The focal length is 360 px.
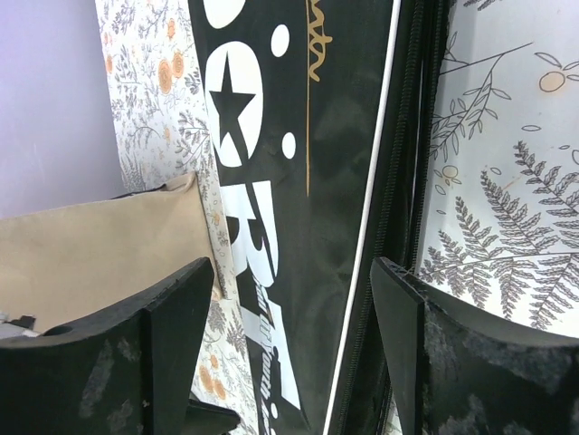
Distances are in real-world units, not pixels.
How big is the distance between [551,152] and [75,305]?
371 millimetres

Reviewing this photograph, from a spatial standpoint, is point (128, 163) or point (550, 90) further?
point (128, 163)

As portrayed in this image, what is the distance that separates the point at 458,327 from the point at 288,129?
0.18 metres

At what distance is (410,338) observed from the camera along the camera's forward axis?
0.330 ft

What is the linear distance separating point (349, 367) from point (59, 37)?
2.259 feet

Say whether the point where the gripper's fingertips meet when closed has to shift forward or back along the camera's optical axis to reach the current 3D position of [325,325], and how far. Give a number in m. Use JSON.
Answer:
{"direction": "forward", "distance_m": 0.077}

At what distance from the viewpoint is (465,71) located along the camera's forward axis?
0.17 metres

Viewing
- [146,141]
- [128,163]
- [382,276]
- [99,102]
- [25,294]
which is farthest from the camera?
[99,102]

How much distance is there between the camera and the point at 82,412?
6.3cm

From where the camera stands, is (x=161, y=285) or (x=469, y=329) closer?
(x=469, y=329)

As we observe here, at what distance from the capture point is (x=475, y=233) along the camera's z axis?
0.18 m

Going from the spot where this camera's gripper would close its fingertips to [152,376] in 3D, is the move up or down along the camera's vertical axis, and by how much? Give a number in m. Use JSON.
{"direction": "down", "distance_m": 0.019}

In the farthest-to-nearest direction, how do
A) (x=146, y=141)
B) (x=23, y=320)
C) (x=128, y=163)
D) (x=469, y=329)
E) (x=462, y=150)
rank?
(x=128, y=163) > (x=146, y=141) > (x=23, y=320) > (x=462, y=150) > (x=469, y=329)

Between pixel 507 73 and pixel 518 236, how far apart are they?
0.241 feet

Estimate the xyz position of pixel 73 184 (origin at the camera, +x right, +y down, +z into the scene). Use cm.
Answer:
(-39.3, -6.6, 62.9)

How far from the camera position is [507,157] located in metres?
0.16

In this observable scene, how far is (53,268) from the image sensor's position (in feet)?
1.07

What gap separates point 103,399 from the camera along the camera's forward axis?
67mm

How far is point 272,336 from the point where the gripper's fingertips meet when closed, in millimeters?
159

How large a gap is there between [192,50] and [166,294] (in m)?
0.33

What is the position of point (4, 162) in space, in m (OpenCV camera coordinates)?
(-0.462, -0.094, 0.562)

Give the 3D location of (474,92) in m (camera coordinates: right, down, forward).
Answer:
(0.086, -0.061, 0.166)

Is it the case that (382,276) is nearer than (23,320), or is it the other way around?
(382,276)

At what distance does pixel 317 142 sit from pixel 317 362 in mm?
143

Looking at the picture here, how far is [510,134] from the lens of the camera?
15.8 centimetres

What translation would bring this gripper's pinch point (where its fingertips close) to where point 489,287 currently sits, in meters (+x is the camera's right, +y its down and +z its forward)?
(0.101, 0.014, 0.028)

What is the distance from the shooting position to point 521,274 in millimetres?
165
